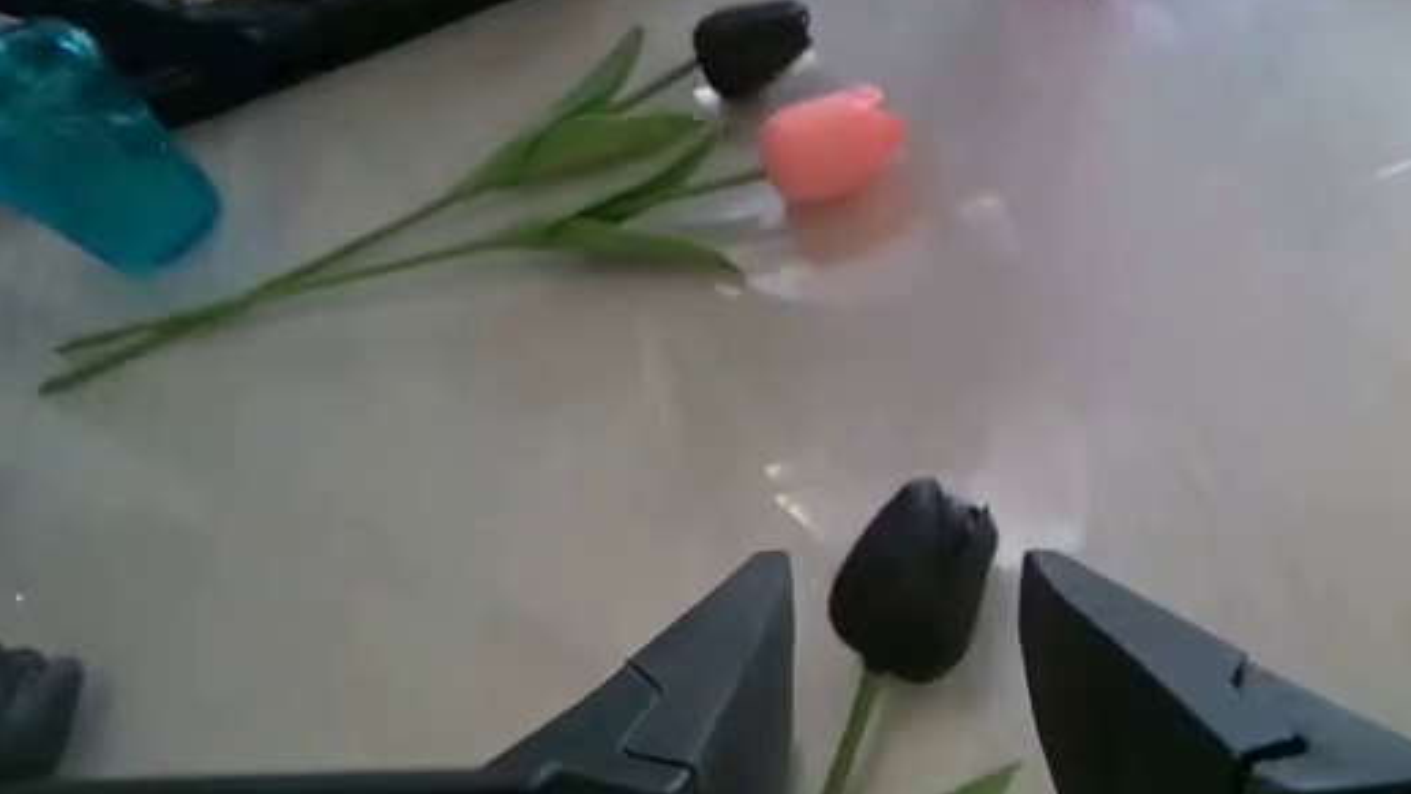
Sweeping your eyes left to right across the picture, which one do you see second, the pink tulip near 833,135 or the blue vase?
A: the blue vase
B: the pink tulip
B
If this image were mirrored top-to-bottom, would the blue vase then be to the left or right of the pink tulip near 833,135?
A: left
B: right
A
